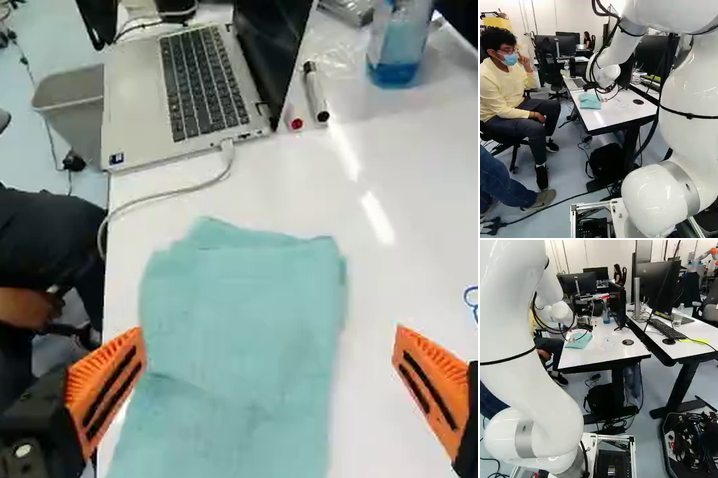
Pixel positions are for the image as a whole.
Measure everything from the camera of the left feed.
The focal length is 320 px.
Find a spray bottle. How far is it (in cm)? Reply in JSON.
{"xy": [400, 13], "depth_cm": 37.1}
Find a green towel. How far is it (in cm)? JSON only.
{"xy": [233, 380], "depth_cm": 25.1}
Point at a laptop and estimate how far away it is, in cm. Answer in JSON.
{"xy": [193, 85], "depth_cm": 46.6}
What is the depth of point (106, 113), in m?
0.452
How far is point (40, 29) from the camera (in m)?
2.466
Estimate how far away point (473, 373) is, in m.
0.120
